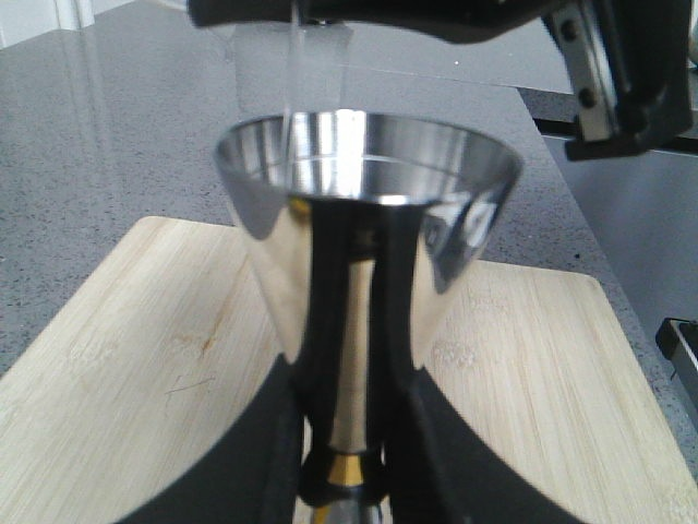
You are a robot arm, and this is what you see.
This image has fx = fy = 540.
Prompt: For this photo, is pixel (220, 307) or the steel jigger at (364, 164) closer to the camera?
Response: the steel jigger at (364, 164)

Prompt: 0.6 meters: is pixel (217, 299) farther than that from the camera? (yes/no)
Response: no

Prompt: How far off is the steel jigger at (364, 164) from pixel (229, 100)? Roughly is fine.
Response: ~0.49 meters

Prompt: Distance of pixel (255, 137) from the lens? Roughly is fine.
Response: ~0.11 meters

Prompt: Find which of pixel (229, 100) and pixel (190, 293) lies farther from the camera.
Response: pixel (229, 100)

Prompt: Camera distance of pixel (438, 288)? Roughly is fine.
Response: ~0.08 meters

